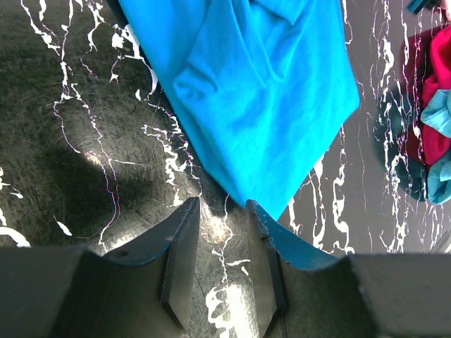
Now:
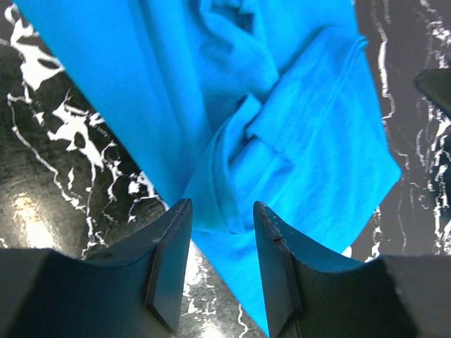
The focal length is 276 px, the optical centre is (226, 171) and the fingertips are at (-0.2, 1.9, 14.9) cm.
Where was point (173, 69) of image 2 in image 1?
out of view
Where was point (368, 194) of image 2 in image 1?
[339, 103]
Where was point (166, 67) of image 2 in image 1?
out of view
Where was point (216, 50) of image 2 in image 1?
out of view
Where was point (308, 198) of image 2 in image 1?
[294, 88]
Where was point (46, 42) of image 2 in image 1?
out of view
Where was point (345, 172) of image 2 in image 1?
[323, 72]
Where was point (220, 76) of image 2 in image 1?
out of view
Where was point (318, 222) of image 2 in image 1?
[302, 112]
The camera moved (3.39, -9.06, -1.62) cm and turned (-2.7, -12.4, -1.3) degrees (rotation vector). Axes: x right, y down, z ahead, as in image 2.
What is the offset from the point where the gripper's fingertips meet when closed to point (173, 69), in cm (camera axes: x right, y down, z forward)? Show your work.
Match in image 1: out of view, so can't triangulate
Depth: about 15.5 cm
Right of the camera = (x - centre x) * depth / focal length = (173 - 226) * 15.5 / 276 = -3.0 cm
Down from the camera = (y - centre y) * depth / focal length = (69 - 171) * 15.5 / 276 = -5.7 cm
From the fingertips = (right, down, depth) - fingertips = (-3.0, -5.7, 15.5) - (-0.2, 1.9, 14.9) = (-2.8, -7.6, 0.6) cm
Between the fingers? no
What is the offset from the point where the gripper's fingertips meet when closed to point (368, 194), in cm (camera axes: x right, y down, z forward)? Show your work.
Match in image 1: (339, 103)
Lens distortion: small
Without the rotation = (339, 103) rotated by (2.7, 12.4, 1.3) degrees = (421, 83)
Shift in y = 83 - 194 = -111 px
Pixels from centre = 83 - 171 = -88 px
Depth = (focal length * move down - pixels from centre * move ahead) / shift = (276 * (-9.06) - (-88) * (-1.62)) / (-111) = (-2500.56 - 142.56) / (-111) = -2643.12 / (-111) = 23.8 cm
Right of the camera: about 12.4 cm
Down from the camera: about 2.0 cm
From the fingertips = (right, down, depth) - fingertips = (12.4, 2.0, 23.8) - (-0.2, 1.9, 14.9) = (12.6, 0.1, 8.9) cm
Between the fingers? no
